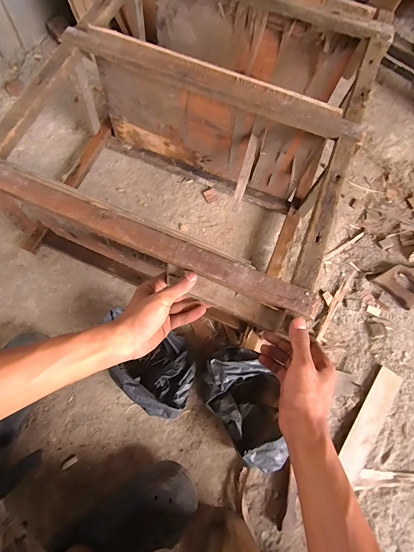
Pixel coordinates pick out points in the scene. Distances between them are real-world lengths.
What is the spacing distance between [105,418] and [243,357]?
0.293 metres

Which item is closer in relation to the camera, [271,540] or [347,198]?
[271,540]

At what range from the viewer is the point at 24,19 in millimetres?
777

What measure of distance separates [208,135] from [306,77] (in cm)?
29.4

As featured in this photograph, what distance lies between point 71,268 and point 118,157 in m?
0.309

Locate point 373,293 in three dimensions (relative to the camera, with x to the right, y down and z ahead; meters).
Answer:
(0.380, 0.039, 0.712)

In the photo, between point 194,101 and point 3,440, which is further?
point 194,101

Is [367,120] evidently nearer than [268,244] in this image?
No

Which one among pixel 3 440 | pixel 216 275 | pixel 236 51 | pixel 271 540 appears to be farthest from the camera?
pixel 236 51

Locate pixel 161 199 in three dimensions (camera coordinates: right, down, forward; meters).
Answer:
(-0.113, -0.189, 0.727)

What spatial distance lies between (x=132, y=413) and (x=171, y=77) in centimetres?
61.8

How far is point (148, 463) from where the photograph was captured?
55.5cm

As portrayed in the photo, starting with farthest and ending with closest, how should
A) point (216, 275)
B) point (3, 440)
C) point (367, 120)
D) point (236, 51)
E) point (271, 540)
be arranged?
1. point (367, 120)
2. point (236, 51)
3. point (271, 540)
4. point (3, 440)
5. point (216, 275)

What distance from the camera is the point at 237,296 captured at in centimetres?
41.5

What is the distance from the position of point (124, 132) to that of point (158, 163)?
0.346 ft

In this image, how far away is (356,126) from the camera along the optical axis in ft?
1.583

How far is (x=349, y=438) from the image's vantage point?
619 mm

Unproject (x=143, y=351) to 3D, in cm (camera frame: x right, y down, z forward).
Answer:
(-8.3, 9.8, 38.5)

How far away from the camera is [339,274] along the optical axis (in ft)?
2.357

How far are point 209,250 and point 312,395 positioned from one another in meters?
0.211

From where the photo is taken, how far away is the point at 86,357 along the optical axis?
1.108 ft

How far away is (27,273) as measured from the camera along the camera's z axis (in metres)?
0.632

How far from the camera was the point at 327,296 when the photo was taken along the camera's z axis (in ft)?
2.275
